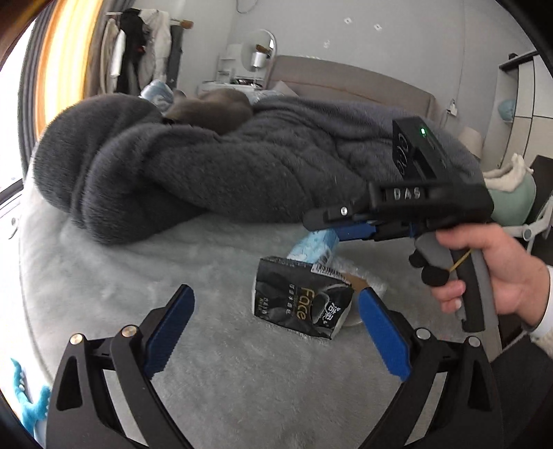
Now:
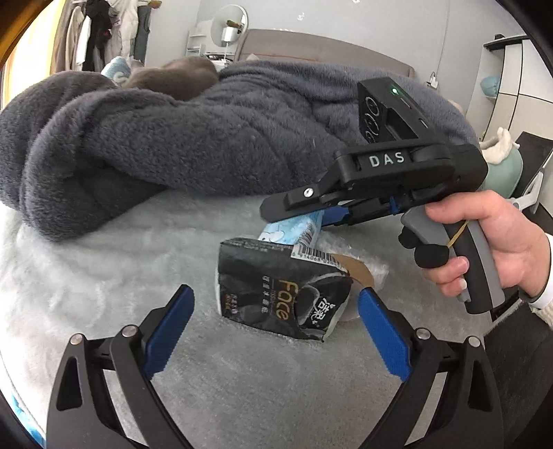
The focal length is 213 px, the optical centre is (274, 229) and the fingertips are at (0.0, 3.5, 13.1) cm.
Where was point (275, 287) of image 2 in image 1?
[298, 293]
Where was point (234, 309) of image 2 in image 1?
[264, 310]
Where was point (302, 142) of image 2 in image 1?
[325, 179]
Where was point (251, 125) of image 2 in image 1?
[283, 163]
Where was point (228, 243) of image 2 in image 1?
[266, 259]
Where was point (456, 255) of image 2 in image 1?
[456, 278]
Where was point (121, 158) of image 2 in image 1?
[176, 184]
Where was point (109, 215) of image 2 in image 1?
[157, 228]
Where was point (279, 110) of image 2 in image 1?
[306, 148]
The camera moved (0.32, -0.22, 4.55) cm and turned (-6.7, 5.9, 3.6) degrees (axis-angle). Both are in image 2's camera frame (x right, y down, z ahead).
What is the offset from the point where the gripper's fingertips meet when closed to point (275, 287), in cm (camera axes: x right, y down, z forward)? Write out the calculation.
In image 1: (298, 293)
Lens distortion: too large to triangulate
Depth ≈ 10.6 cm
Right of the camera = (x - centre x) * depth / focal length = (275 - 274) * 10.6 / 213 = 0.0 cm
Down from the camera = (y - centre y) * depth / focal length = (287 - 229) * 10.6 / 213 = 2.9 cm
From the fingertips = (right, down, depth) - fingertips = (0.0, 2.9, 10.6) - (0.0, 3.5, 13.1) = (0.0, -0.6, -2.5) cm
Would closing now pinch that exact spot? maybe
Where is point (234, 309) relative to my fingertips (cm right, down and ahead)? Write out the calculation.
In image 1: (264, 310)
Lens distortion: small
Without the rotation = (264, 310) rotated by (6.7, -5.9, -3.6) degrees = (247, 284)
Shift in y = 284 - 309 = -25 px
Pixels from centre = 284 - 229 = 55 px
Depth = (focal length * move down - pixels from centre * move ahead) / shift = (213 * (-0.22) - 55 * 4.55) / (-25) = (-46.86 - 250.25) / (-25) = -297.11 / (-25) = 11.9 cm
Right of the camera ≈ -2.4 cm
Down from the camera ≈ 4.8 cm
From the fingertips = (right, down, depth) - fingertips = (-2.4, 4.8, 11.9) - (0.0, 3.5, 13.1) = (-2.4, 1.3, -1.2) cm
Would closing now pinch that exact spot? maybe
